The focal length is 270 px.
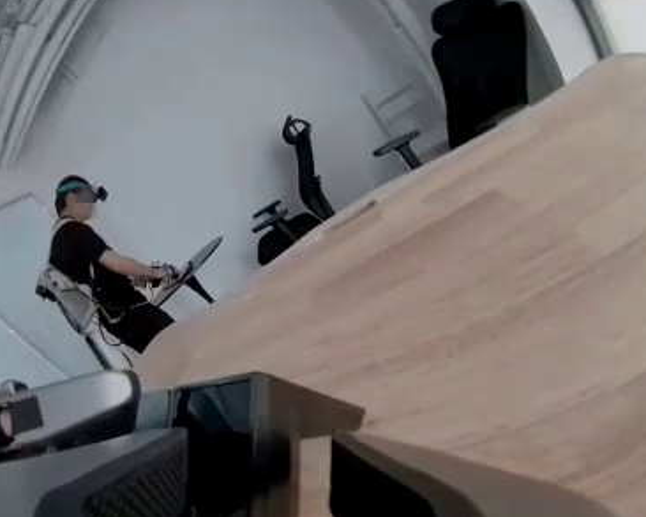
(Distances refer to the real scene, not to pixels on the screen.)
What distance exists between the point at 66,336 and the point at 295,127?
7.480 feet

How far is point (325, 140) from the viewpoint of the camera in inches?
74.52

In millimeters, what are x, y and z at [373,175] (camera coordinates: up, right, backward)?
(604, 374, -2008)

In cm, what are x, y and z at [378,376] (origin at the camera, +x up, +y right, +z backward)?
(-8.3, 4.3, -18.4)

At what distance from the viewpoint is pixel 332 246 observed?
1.408 ft

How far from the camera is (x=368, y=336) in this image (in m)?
0.23

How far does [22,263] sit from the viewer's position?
4.270ft

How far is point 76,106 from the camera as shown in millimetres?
1551

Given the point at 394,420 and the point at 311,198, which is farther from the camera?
the point at 311,198

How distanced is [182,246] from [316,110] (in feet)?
5.00

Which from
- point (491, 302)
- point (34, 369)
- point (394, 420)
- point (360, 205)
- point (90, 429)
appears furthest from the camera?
point (34, 369)

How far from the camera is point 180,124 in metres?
1.76

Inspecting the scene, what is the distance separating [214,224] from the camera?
82.25 inches

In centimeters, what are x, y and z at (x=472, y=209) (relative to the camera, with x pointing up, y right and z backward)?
(5.5, 15.9, -28.6)

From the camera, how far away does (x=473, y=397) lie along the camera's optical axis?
0.14m

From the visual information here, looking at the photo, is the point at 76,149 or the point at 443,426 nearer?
the point at 443,426

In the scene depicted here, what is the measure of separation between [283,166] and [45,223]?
2.21 metres

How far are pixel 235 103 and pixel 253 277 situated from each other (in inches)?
67.41

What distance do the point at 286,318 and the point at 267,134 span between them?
1833mm

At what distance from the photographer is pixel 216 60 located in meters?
1.61

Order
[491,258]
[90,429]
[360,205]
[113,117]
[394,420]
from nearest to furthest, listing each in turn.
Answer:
[90,429] < [394,420] < [491,258] < [360,205] < [113,117]

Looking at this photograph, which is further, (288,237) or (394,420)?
(288,237)

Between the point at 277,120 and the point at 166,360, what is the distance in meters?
1.80
